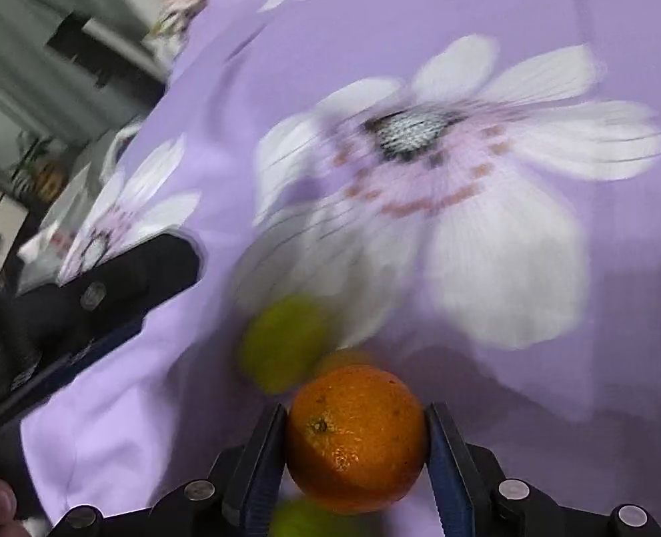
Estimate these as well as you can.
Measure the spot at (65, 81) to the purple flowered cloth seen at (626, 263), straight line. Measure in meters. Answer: 2.119 m
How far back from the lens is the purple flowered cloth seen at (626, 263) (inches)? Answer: 5.4 in
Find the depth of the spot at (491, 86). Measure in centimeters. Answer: 21.8 cm
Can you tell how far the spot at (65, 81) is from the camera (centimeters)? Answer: 148.9 cm
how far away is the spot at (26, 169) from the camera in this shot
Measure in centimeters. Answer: 167.9 cm
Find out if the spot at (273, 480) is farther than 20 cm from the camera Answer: Nope
